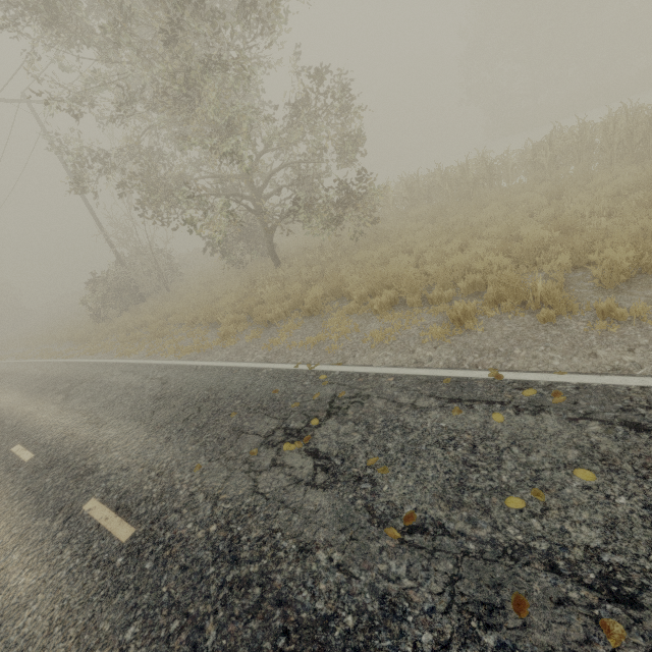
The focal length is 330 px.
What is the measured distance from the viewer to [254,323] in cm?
1018

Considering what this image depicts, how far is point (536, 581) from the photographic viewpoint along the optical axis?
2.34 m

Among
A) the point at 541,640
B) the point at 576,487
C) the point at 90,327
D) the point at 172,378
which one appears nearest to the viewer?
the point at 541,640

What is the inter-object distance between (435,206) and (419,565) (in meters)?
13.7

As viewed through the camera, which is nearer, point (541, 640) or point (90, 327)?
point (541, 640)

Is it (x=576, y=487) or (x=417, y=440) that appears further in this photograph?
(x=417, y=440)

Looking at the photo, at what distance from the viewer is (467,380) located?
4504 millimetres

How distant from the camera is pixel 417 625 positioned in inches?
93.0

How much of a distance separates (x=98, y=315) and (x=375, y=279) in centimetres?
1923

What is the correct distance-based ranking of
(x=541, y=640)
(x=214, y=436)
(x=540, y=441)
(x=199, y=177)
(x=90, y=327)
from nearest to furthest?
(x=541, y=640), (x=540, y=441), (x=214, y=436), (x=199, y=177), (x=90, y=327)

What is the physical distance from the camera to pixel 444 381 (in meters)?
4.62

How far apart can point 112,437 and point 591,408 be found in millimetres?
7910

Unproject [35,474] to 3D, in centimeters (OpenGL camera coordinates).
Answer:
(-572, -291, -641)

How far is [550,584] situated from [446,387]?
242 cm

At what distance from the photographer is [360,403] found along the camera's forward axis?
4.82m

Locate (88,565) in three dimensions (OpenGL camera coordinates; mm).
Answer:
(-2875, -2899, -3939)

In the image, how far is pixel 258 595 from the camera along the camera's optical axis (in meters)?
2.93

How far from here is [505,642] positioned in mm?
2129

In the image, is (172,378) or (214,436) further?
(172,378)

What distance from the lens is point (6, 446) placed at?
8.20 m
